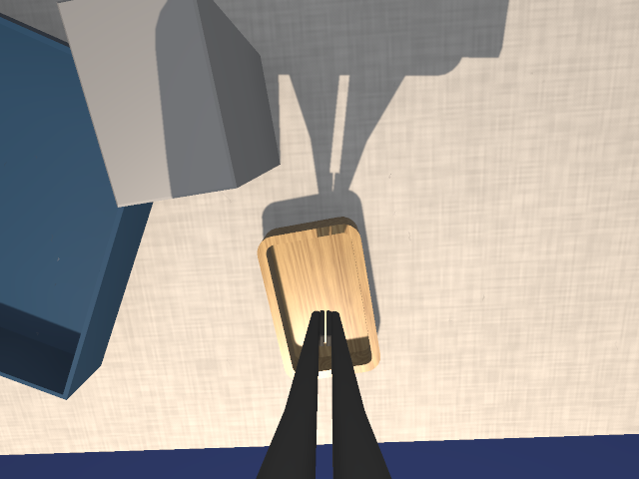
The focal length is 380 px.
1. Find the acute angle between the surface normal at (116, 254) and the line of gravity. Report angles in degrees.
90°
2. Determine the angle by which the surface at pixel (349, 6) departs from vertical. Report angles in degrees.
90°
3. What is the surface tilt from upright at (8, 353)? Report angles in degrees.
0°
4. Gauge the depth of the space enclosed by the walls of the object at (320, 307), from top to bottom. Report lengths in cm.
1.4cm
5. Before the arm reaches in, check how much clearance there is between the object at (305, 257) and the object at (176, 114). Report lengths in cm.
3.4cm
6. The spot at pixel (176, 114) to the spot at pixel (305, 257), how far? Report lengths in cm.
12.4cm
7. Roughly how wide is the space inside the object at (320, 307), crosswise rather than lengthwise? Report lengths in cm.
4.6cm
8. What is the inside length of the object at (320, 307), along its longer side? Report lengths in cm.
7.8cm
